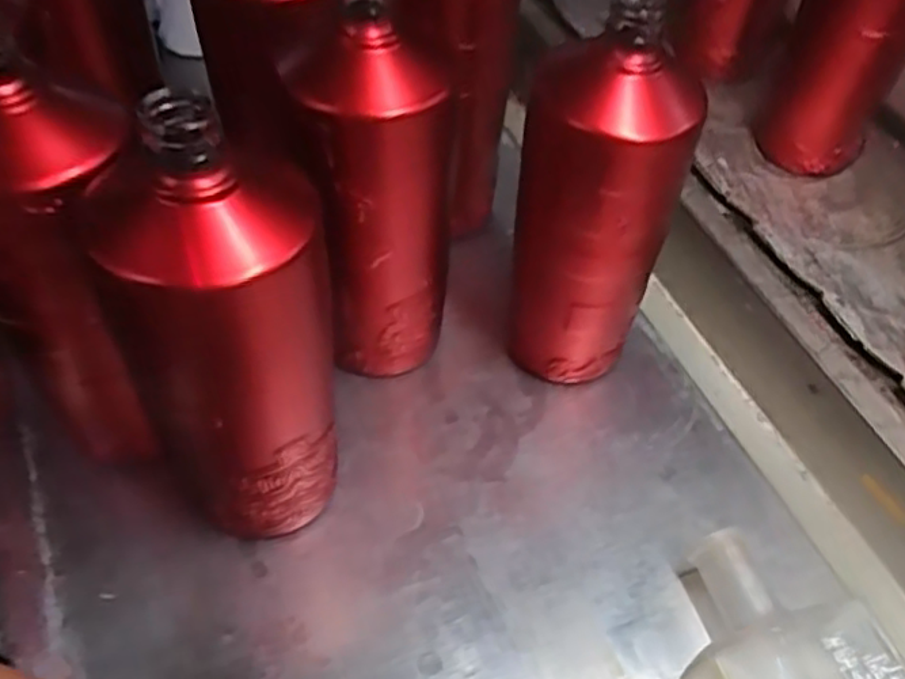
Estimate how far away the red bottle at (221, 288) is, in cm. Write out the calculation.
Edges: (143, 97), (313, 523)
Real span ~ 19.3 cm
Apparent span = sqrt((313 - 143)**2 + (523 - 97)**2) = 459 px
Focal length ~ 780 px
Distance = focal length * real span / apparent span = 780 * 19.3 / 459 = 32.8 cm
